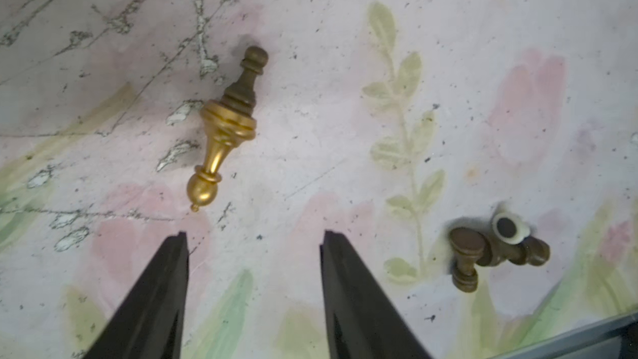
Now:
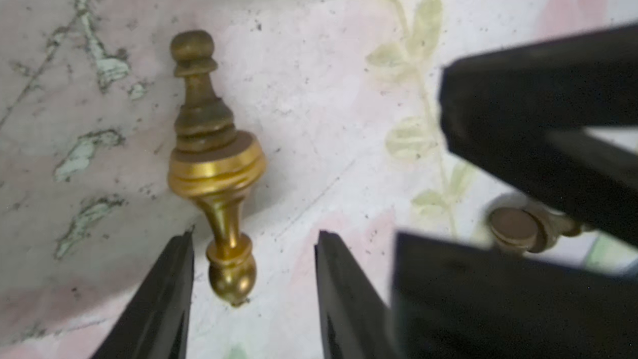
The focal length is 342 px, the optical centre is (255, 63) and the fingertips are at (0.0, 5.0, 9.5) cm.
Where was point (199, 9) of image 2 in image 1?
[262, 40]
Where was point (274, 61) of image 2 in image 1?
[301, 79]
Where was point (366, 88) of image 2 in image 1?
[361, 110]
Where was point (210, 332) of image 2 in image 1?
[232, 252]
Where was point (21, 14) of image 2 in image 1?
[170, 28]
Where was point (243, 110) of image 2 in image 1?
[278, 106]
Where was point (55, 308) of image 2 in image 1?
[148, 202]
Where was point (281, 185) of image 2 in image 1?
[294, 162]
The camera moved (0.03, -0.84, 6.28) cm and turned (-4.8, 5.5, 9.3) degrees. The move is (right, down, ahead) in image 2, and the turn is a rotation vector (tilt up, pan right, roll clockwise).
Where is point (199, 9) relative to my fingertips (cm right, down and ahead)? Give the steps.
Match in image 1: (262, 40)
Lens distortion: small
With the camera's turn undone = (262, 40) rotated by (4.8, -5.5, -9.3) degrees = (223, 13)
Shift in x = 223 − 199 = 24 px
Pixels from centre = 223 − 255 = -32 px
Depth = (focal length × move right − pixels from centre × move ahead) / shift = (342 × 0.03 − (-32) × 6.28) / 24 = (10.26 − (-200.96)) / 24 = 211.22 / 24 = 8.8 cm
Right of the camera = (x − centre x) × depth / focal length = (199 − 255) × 8.8 / 342 = -1.4 cm
Down from the camera = (y − centre y) × depth / focal length = (9 − 63) × 8.8 / 342 = -1.4 cm
Offset = (right, down, depth) − fingertips = (-1.4, -1.4, 8.8) − (0.0, 5.0, 9.5) = (-1.4, -6.4, -0.7) cm
Between the fingers? no
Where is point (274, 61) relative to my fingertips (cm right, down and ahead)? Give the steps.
Match in image 1: (301, 79)
Lens distortion: small
With the camera's turn undone = (301, 79) rotated by (4.8, -5.5, -9.3) degrees = (268, 45)
Shift in y = 45 − 61 = -16 px
Pixels from centre = 45 − 63 = -18 px
Depth = (focal length × move down − pixels from centre × move ahead) / shift = (342 × (-0.84) − (-18) × 6.28) / (-16) = (-287.28 − (-113.04)) / (-16) = -174.24 / (-16) = 10.9 cm
Right of the camera = (x − centre x) × depth / focal length = (274 − 255) × 10.9 / 342 = 0.6 cm
Down from the camera = (y − centre y) × depth / focal length = (61 − 63) × 10.9 / 342 = -0.1 cm
Offset = (right, down, depth) − fingertips = (0.6, -0.1, 10.9) − (0.0, 5.0, 9.5) = (0.6, -5.1, 1.4) cm
Between the fingers? no
